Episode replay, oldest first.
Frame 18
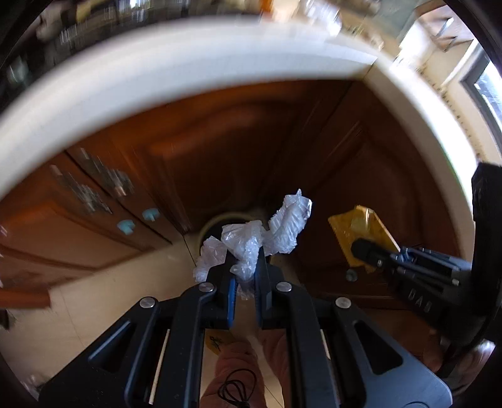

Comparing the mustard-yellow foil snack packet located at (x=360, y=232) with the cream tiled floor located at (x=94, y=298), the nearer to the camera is the mustard-yellow foil snack packet.
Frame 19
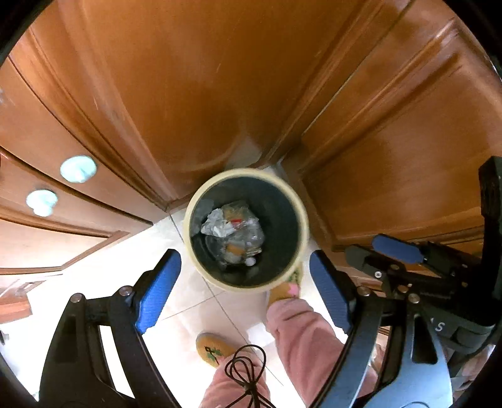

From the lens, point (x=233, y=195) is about 51 cm away.
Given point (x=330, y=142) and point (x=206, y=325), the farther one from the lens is point (x=206, y=325).
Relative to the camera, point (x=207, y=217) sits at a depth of 51 cm.
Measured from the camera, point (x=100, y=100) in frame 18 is 10 cm away.
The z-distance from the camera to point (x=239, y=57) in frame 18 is 13 cm.
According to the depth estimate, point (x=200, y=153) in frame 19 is 31 cm from the camera.
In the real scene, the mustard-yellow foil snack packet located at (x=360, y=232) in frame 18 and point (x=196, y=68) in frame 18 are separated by 22 cm, point to point.
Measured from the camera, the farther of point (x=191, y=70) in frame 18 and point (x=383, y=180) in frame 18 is point (x=383, y=180) in frame 18.
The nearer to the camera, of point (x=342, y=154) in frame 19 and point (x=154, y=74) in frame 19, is point (x=154, y=74) in frame 19.
